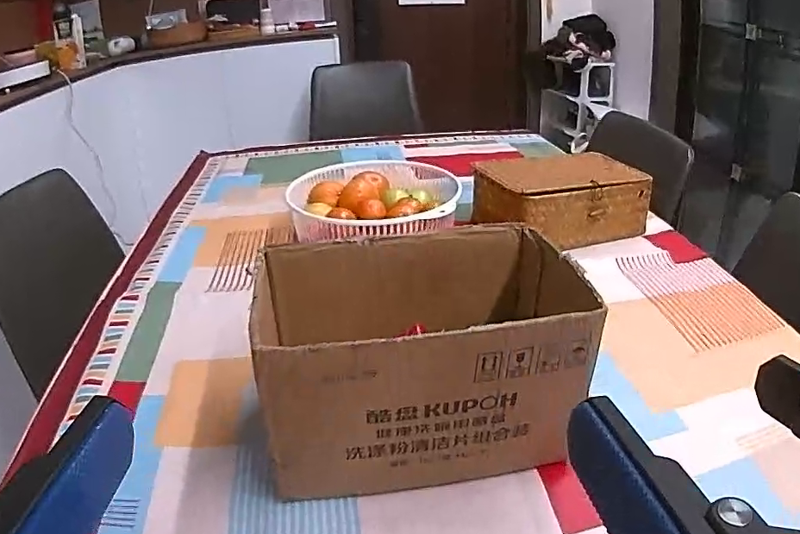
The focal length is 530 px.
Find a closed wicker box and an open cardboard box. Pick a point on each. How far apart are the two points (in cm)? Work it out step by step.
Closed wicker box: pixel (564, 197), depth ≈ 67.7 cm
Open cardboard box: pixel (426, 363), depth ≈ 31.5 cm
Gap in the image plane ≈ 28.3 cm
Depth gap = 67.7 − 31.5 = 36.2 cm
Total distance = √(gap in the image plane² + depth gap²) = √(28.3² + 36.2²) = 45.9 cm
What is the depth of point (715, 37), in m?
1.484
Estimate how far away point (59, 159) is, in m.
1.399
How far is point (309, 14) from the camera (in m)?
2.123
